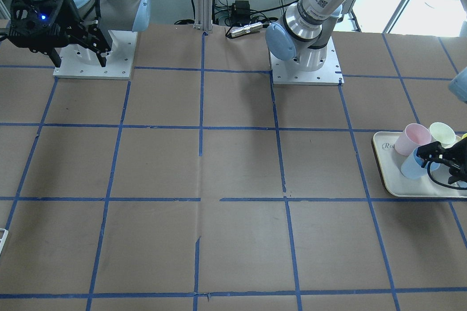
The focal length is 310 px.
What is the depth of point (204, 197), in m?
0.86
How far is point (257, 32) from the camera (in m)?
1.19
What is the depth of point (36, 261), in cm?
75.1
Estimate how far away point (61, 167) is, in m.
0.88
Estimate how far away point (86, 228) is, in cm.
80.0
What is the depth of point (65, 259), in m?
0.76
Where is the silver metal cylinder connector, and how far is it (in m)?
(254, 27), 1.194 m
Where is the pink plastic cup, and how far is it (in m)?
(414, 135), 0.934 m
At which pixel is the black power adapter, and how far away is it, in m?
(242, 7), 2.273 m
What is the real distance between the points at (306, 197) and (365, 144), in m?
0.28
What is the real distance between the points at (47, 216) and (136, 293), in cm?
31.4
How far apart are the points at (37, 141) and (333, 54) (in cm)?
103.8
